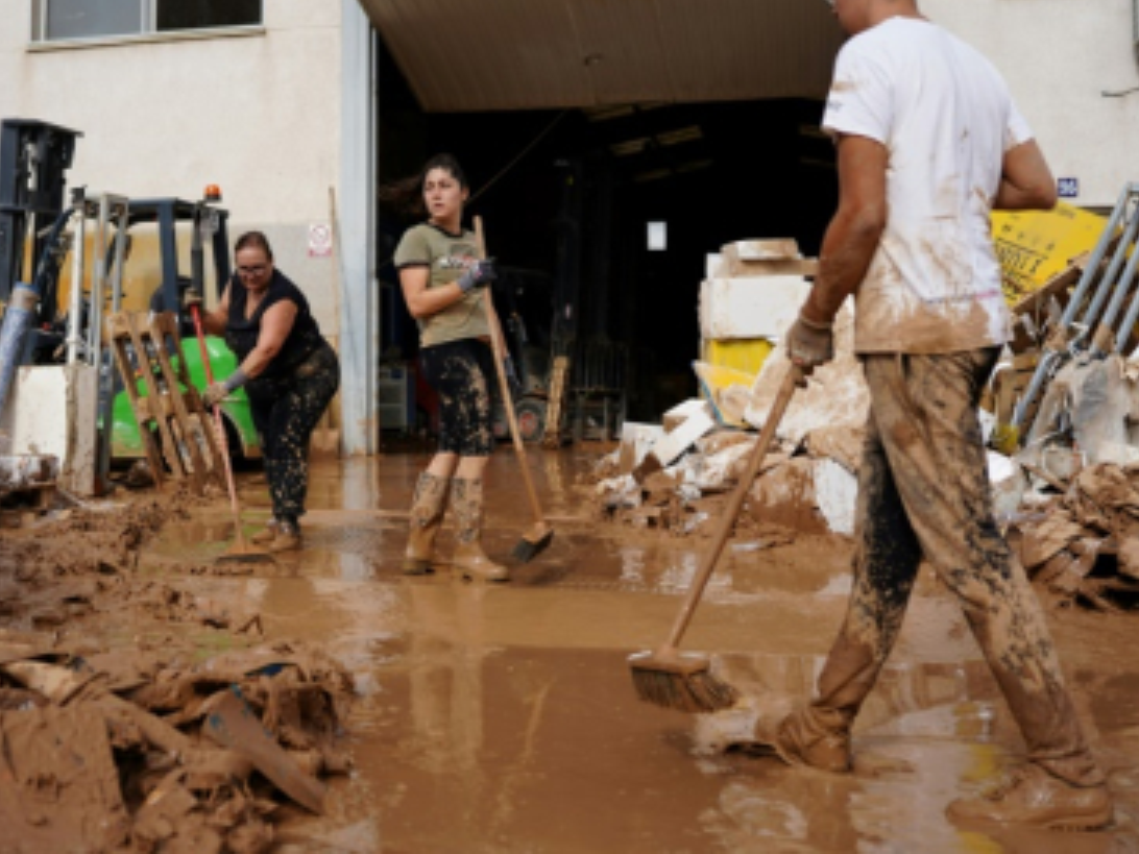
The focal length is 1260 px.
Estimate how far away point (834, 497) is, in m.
6.672
